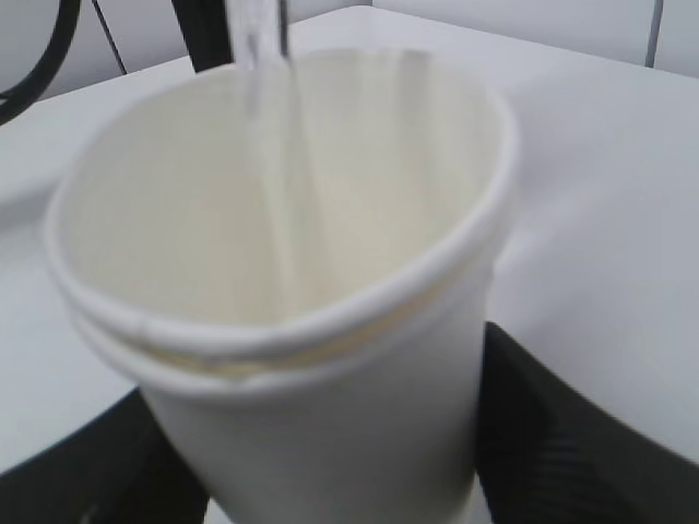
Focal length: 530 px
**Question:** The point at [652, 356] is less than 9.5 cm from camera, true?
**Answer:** nope

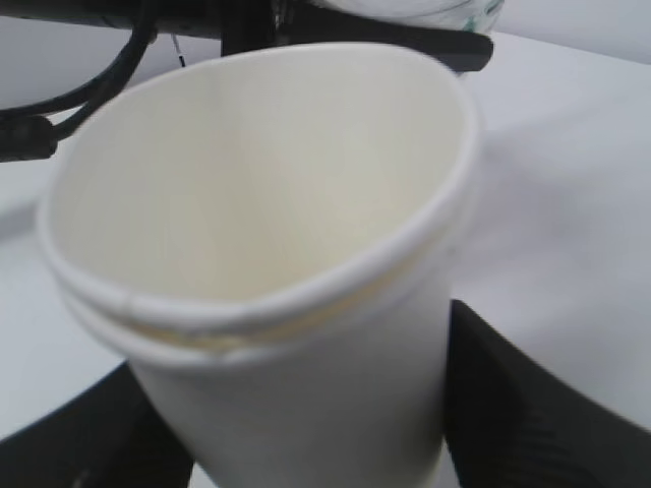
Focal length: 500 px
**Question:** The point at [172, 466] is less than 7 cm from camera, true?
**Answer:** nope

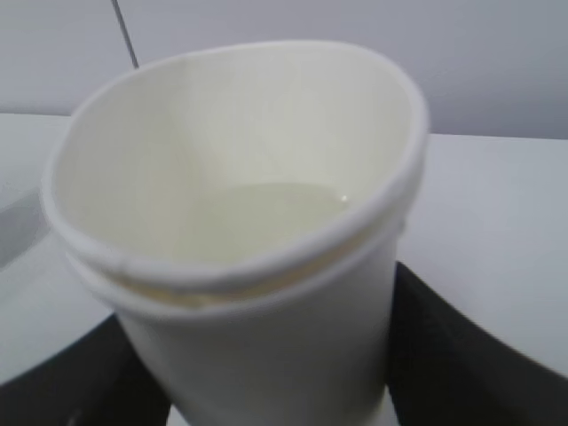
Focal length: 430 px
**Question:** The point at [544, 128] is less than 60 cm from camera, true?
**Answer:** yep

